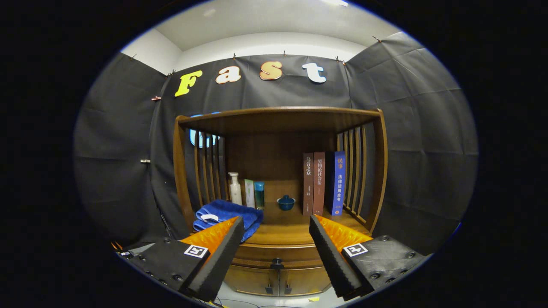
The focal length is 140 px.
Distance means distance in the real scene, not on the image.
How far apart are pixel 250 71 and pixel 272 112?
1.150 metres

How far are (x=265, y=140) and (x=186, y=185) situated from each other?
0.427 metres

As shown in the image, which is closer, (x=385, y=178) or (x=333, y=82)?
(x=385, y=178)

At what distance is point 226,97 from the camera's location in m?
1.053

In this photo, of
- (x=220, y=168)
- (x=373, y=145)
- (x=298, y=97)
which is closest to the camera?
(x=220, y=168)

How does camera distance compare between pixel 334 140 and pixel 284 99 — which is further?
pixel 284 99

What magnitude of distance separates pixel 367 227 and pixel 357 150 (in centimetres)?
29.6

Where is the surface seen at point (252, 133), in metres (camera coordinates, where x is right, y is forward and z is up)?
(-0.116, 0.633, 0.136)

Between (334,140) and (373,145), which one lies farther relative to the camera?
(373,145)

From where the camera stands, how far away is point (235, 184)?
55.3 cm

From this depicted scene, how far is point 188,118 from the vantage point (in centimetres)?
31.9

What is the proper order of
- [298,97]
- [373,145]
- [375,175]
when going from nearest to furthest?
[375,175], [373,145], [298,97]

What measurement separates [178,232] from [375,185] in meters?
1.739

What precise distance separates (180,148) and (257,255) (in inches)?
16.05

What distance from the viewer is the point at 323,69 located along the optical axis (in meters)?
1.072

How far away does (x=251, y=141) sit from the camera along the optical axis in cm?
66.4

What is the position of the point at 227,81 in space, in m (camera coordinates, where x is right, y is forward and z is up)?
(-0.472, 1.059, 0.843)

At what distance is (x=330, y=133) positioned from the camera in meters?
0.634

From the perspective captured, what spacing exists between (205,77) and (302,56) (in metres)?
1.047

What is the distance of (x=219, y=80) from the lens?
1.056 meters

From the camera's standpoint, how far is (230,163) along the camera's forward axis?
671 mm

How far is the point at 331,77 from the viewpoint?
106.4 cm

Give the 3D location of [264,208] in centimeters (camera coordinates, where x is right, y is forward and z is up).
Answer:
(-5.4, 56.8, -24.3)
